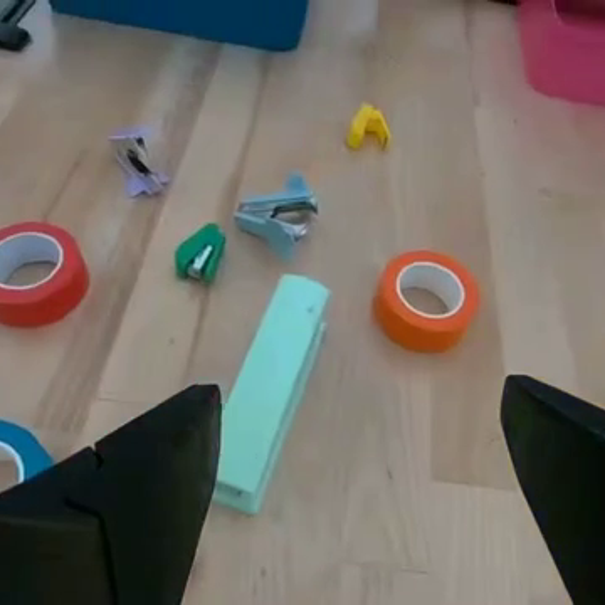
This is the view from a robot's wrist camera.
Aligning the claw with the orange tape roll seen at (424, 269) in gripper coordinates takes 63 mm to the right and 45 mm down.
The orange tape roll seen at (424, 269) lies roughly 251 mm from the fingertips.
